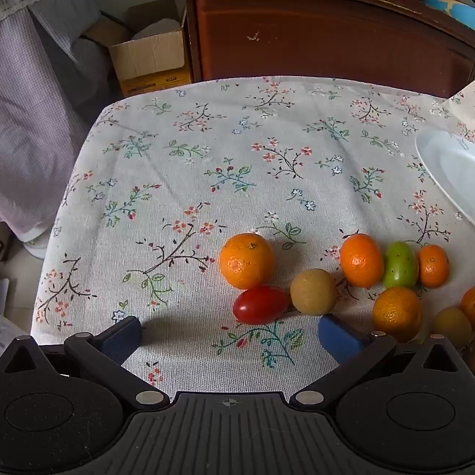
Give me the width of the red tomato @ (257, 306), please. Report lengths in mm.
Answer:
~20 mm
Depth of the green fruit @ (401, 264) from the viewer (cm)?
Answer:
~14.4 cm
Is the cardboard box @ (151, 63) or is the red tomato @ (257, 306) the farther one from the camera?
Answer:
the cardboard box
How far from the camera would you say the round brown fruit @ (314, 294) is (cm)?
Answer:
~13.9 cm
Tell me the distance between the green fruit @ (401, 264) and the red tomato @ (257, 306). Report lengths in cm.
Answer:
~9.3 cm
